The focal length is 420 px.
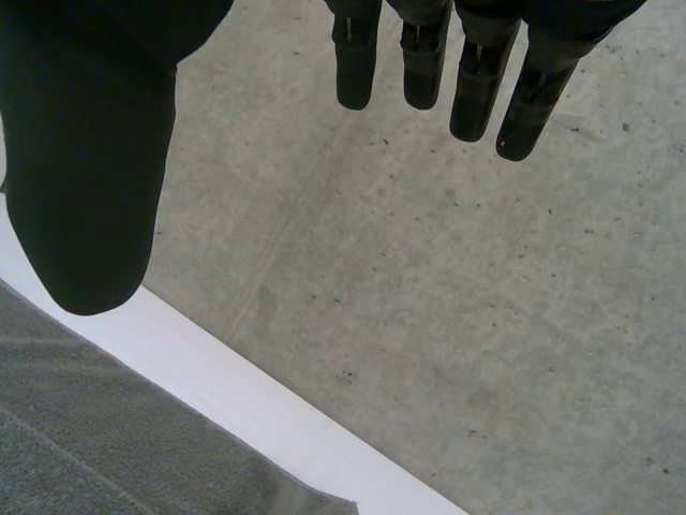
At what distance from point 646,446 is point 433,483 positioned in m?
0.297

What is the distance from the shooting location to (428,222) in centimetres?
64.5

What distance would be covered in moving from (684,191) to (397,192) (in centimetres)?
38.8

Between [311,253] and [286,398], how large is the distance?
23.2 cm

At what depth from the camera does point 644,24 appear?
22.73 inches

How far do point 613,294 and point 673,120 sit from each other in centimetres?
24.9

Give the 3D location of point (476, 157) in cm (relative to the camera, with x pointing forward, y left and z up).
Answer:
(62.9, -20.5, 14.4)

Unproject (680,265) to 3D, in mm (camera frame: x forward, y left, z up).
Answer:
(565, -461, -16)

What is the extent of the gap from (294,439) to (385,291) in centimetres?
25.2

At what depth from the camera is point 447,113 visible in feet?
2.101

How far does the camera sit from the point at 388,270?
0.659 metres

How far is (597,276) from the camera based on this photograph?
58.9cm

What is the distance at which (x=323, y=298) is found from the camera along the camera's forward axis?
683 mm

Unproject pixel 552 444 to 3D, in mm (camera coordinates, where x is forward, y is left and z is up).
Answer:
(599, -305, -273)

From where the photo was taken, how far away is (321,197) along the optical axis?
0.687 metres

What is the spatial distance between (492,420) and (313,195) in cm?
43.8

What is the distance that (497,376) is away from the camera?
61.8 centimetres

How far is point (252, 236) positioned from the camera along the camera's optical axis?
715mm
